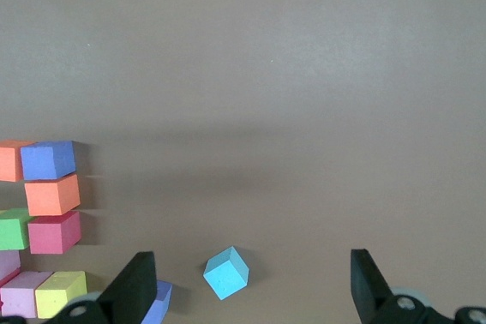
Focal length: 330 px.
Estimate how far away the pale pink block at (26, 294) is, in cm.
61.6
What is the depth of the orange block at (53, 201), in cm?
60.3
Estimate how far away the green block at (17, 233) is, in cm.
65.2
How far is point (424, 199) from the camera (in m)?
0.648
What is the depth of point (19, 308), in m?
0.623
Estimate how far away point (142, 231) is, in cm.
66.4
